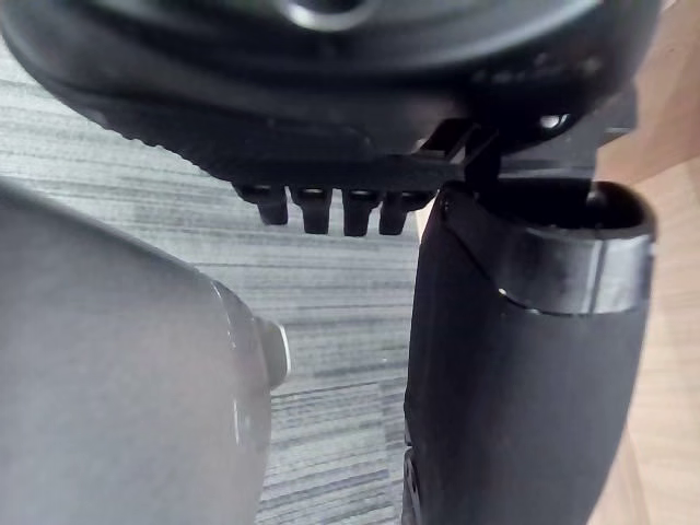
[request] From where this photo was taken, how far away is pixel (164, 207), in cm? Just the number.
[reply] 44.2
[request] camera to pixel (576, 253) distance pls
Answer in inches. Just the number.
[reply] 1.6
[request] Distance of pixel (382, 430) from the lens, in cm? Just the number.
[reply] 48.3
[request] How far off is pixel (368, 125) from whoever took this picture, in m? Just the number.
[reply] 0.061
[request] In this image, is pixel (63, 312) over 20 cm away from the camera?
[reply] no
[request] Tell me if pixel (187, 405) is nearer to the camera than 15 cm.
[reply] yes
